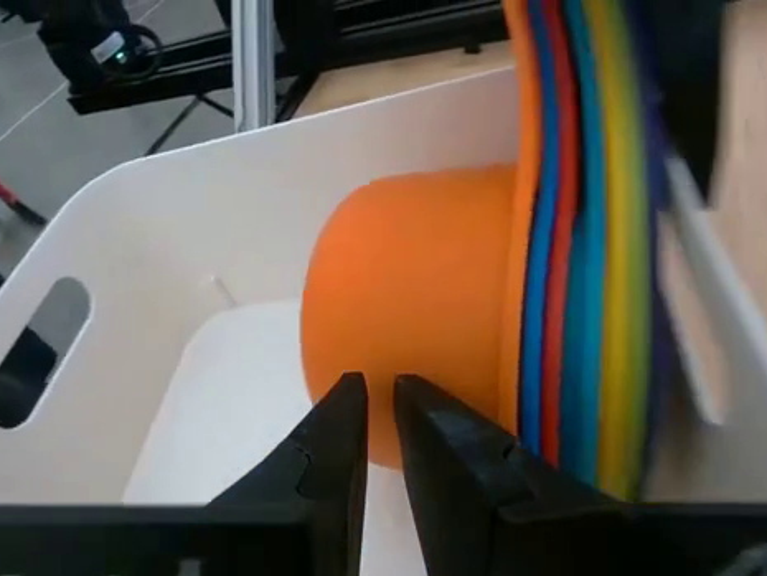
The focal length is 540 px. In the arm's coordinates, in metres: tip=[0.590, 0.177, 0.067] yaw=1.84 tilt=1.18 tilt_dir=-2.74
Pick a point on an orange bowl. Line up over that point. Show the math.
Orange bowl: at (428, 314)
Going straight down, the gripper lands at: (445, 515)
Error right in the image ~ 0.011 m (as if seen from straight overhead; perspective puts the point's pixel left of the landing spot)
Error up in the image ~ 0.009 m
Image right, in the arm's axes = (cos(yaw), sin(yaw)) = (cos(1.84), sin(1.84)) = (-0.266, 0.964)
Image up, in the arm's axes = (-sin(yaw), cos(yaw)) = (-0.964, -0.266)
Move = error right * image right + error up * image up = 0.011 * (-0.266, 0.964) + 0.009 * (-0.964, -0.266) = (-0.012, 0.008) m
Target = tip + move = (0.590, 0.177) + (-0.012, 0.008) = (0.578, 0.185) m
Distance to move = sqrt((-0.012)**2 + 0.008**2) = 0.014 m
Lined up already (within 0.02 m)? 0.014 < 0.02, so yes
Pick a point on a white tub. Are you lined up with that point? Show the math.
White tub: at (147, 281)
Going straight down, the gripper lands at: (445, 515)
Error right in the image ~ -0.103 m
Error up in the image ~ 0.099 m
Image right, in the arm's axes = (cos(yaw), sin(yaw)) = (cos(1.84), sin(1.84)) = (-0.266, 0.964)
Image up, in the arm's axes = (-sin(yaw), cos(yaw)) = (-0.964, -0.266)
Move = error right * image right + error up * image up = -0.103 * (-0.266, 0.964) + 0.099 * (-0.964, -0.266) = (-0.068, -0.126) m
Target = tip + move = (0.590, 0.177) + (-0.068, -0.126) = (0.522, 0.051) m
Distance to move = sqrt((-0.068)**2 + (-0.126)**2) = 0.143 m
Lined up (within 0.02 m)? 0.143 >= 0.02, so no
